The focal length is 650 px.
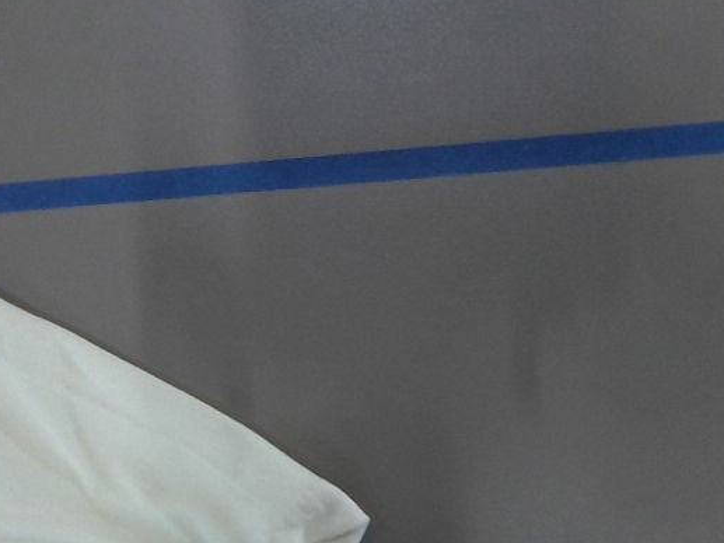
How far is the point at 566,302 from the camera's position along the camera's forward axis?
21.0cm

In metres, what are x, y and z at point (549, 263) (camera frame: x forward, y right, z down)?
(0.210, 0.060, -0.002)

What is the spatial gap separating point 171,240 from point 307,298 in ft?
0.165

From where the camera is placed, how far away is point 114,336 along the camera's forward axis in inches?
8.67

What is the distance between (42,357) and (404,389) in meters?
0.124

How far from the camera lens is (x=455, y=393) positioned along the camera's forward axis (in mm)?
213

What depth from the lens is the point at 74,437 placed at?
217 millimetres

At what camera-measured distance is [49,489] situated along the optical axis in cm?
21.7

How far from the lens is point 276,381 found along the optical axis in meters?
0.217

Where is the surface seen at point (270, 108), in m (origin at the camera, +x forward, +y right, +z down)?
(0.215, -0.030, -0.054)

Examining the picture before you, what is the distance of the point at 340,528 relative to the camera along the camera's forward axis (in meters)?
0.209

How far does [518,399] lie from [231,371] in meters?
0.095

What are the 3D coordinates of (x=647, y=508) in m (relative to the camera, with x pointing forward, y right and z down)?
(0.210, 0.092, 0.076)

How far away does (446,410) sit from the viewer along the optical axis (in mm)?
213

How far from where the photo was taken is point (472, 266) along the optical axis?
21.2 cm

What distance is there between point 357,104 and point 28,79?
114 millimetres

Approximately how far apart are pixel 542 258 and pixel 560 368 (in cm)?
3.6

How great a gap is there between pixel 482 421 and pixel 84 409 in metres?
0.134
